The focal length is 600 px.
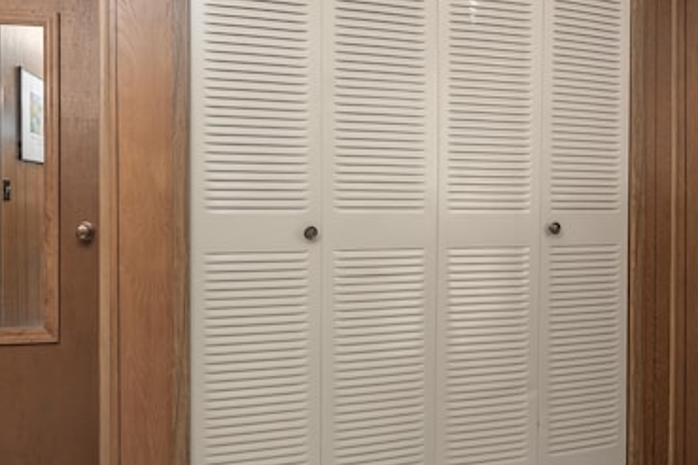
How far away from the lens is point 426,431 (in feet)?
6.66

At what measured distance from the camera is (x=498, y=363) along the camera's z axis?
2136 mm

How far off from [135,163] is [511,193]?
1254 mm

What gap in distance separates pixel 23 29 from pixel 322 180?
1270 mm

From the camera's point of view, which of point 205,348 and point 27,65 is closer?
point 205,348

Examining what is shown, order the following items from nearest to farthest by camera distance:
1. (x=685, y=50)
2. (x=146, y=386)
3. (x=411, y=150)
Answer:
(x=146, y=386), (x=411, y=150), (x=685, y=50)

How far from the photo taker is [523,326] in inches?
85.7

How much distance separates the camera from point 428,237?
2.01 m

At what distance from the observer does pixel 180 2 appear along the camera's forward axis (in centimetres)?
161

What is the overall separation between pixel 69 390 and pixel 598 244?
2000mm

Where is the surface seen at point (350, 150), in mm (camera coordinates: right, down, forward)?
(-2, -254, 1863)

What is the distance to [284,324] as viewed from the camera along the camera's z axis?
1.79 m

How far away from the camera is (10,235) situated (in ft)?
6.74

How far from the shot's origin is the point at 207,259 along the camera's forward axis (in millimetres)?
1686

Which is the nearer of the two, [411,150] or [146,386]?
[146,386]

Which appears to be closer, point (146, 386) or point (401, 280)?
point (146, 386)

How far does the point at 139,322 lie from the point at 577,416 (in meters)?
1.59

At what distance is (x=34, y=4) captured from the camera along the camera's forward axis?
2016 mm

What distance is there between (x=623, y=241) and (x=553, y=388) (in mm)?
594

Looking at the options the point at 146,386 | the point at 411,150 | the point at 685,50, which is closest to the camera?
the point at 146,386

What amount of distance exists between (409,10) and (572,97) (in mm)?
687

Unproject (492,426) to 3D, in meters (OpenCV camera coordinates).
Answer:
(0.47, 0.65, 2.13)

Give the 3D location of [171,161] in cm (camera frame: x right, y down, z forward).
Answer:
(-50, -20, 163)
